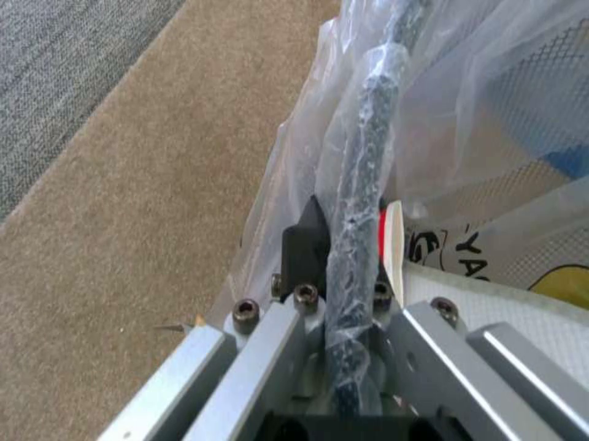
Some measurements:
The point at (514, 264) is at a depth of 21cm.
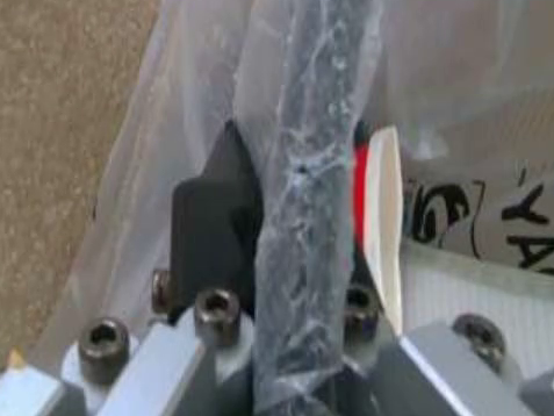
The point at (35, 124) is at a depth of 35cm.
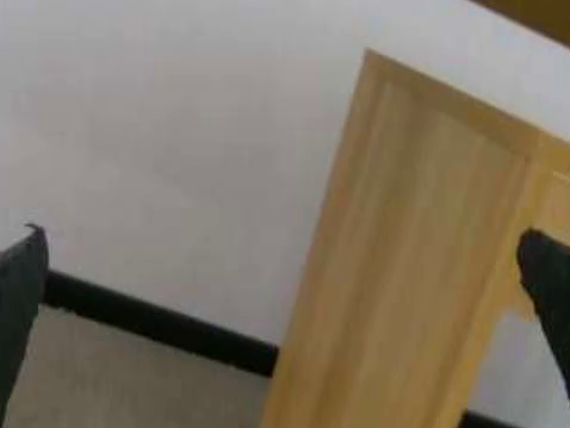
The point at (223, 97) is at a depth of 99cm.
